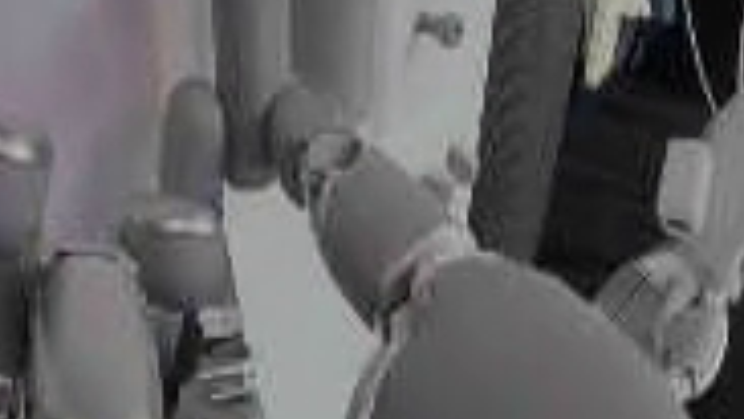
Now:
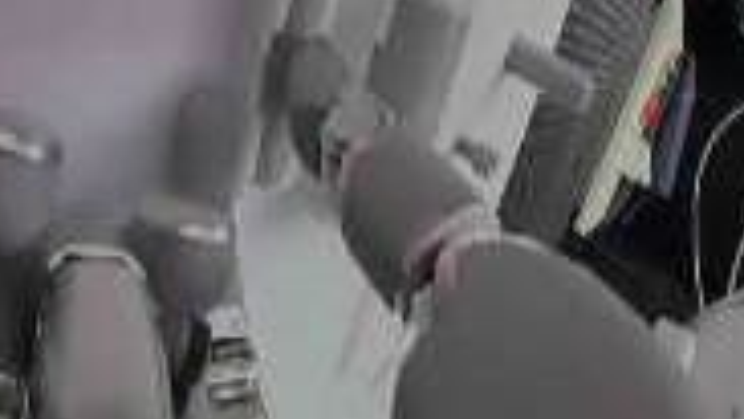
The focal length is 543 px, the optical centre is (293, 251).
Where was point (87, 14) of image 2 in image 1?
[3, 22]
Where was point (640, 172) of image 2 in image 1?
[639, 7]
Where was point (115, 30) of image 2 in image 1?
[34, 27]
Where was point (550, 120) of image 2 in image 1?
out of view
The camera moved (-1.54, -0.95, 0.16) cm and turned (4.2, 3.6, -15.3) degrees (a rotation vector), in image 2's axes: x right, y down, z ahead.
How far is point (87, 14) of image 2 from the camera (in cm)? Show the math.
Same point in image 1: (3, 22)
Lens distortion: too large to triangulate
Estimated depth ≈ 9.9 cm
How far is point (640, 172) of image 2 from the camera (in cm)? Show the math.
Same point in image 1: (639, 7)
Lens distortion: too large to triangulate
Estimated depth ≈ 144.9 cm
